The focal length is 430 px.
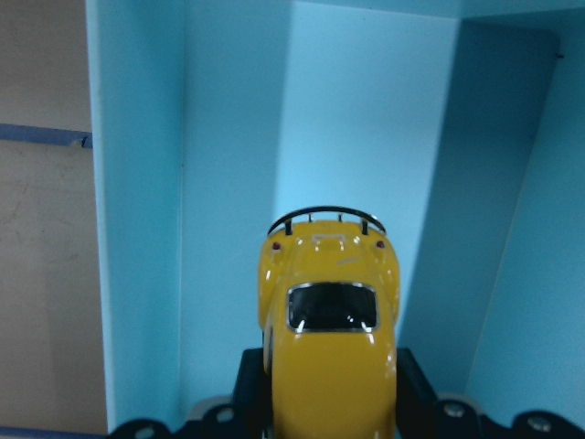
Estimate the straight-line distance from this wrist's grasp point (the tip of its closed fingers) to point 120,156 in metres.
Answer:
0.122

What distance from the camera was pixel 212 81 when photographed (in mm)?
249

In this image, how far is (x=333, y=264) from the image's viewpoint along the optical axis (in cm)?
12.8

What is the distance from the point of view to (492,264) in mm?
290

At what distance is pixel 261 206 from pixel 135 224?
3.49 inches

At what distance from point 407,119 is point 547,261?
0.117 meters

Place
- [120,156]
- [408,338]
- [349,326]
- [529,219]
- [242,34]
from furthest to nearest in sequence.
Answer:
[408,338] > [529,219] > [242,34] > [120,156] > [349,326]

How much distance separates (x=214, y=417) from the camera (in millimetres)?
110

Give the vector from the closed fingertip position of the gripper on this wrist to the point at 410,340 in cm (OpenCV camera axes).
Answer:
(7.3, 3.0, 14.8)

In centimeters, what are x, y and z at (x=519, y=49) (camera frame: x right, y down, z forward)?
(13.1, -9.9, 24.7)

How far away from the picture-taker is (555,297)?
0.786 ft

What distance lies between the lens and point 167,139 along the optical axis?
23.6cm

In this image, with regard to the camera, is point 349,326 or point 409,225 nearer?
point 349,326

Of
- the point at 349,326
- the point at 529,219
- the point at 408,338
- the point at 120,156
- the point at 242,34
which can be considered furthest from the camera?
the point at 408,338

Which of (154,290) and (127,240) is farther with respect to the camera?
(154,290)

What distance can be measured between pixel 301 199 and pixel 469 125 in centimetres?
11.3

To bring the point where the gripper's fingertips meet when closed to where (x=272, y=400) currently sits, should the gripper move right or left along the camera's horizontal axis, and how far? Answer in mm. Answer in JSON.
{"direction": "left", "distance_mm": 18}

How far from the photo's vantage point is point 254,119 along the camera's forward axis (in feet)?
0.844

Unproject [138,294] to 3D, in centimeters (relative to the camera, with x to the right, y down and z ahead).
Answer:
(-8.1, 3.8, 22.0)

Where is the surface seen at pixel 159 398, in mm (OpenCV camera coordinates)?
(-86, 115, 272)

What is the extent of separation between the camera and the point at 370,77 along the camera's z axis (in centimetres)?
25.1

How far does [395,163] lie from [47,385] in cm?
30.3

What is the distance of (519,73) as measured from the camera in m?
0.251

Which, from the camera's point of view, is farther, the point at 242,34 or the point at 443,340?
the point at 443,340

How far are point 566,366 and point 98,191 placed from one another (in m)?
0.249

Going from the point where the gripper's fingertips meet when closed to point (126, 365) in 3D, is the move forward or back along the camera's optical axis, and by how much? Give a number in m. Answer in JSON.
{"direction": "forward", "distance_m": 0.053}

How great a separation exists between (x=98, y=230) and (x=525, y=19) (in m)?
0.241
